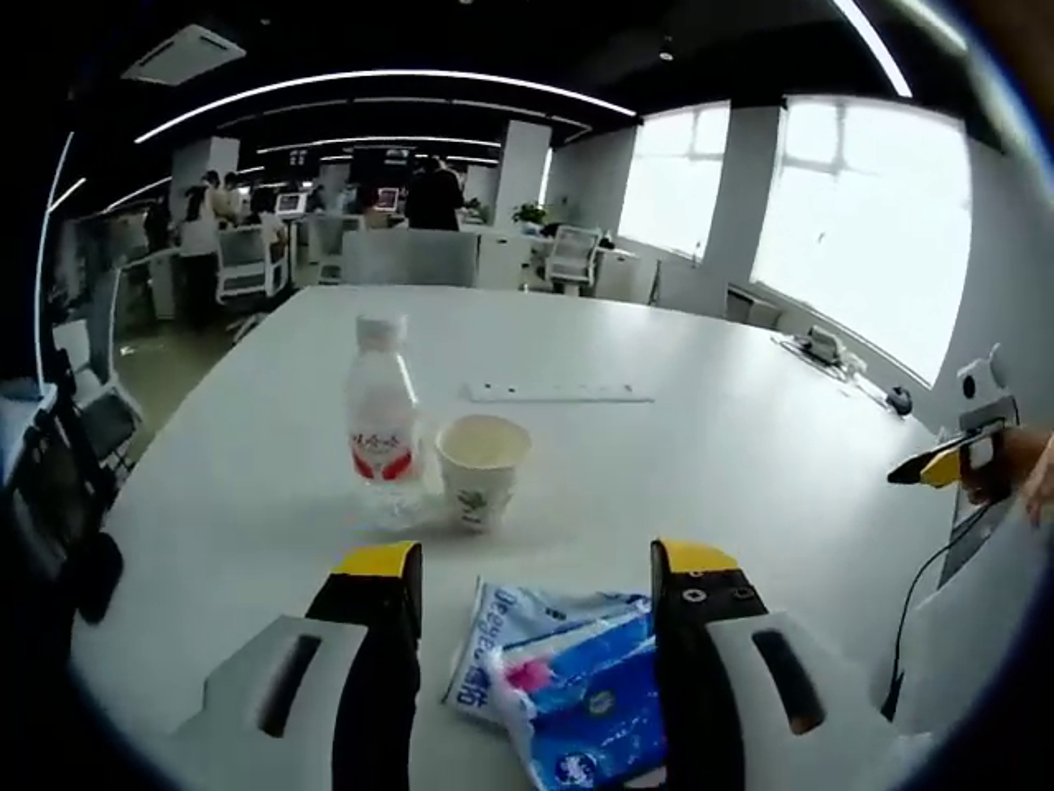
> If the two objects were actually the same size, which would look bigger in the image, the paper cup or the white power strip?
The paper cup.
> If this scene were split into depth-ordered layers for compositing, would the layer for the paper cup sit below the layer for the white power strip?
No.
